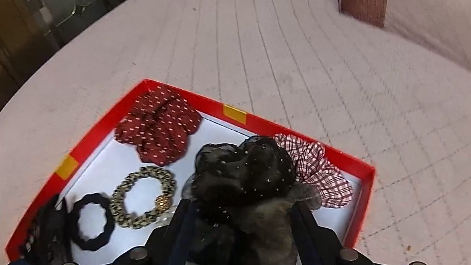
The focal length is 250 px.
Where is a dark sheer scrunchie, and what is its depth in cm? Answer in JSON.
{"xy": [254, 171], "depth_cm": 13.8}
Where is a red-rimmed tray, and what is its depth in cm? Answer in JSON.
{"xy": [220, 115], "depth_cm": 24.3}
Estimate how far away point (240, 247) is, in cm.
13.7
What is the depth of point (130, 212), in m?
0.20
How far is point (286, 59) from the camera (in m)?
0.32
